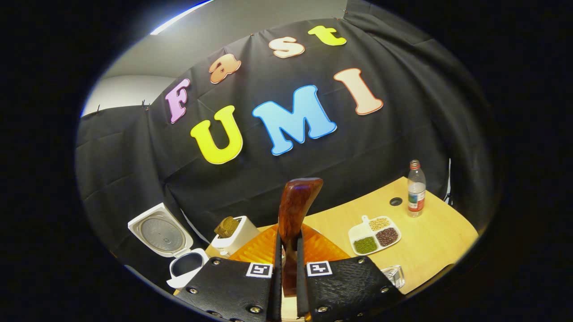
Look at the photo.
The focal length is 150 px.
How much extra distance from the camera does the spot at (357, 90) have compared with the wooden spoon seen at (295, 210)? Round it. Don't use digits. Forty-nine centimetres
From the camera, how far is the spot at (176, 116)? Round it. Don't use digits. Seventy-one centimetres
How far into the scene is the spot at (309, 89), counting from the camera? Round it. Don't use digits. Sixty-three centimetres
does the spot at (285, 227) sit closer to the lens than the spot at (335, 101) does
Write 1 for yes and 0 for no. 1
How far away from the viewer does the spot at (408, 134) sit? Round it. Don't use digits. Fifty-six centimetres
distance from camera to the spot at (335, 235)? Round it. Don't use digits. Forty-five centimetres
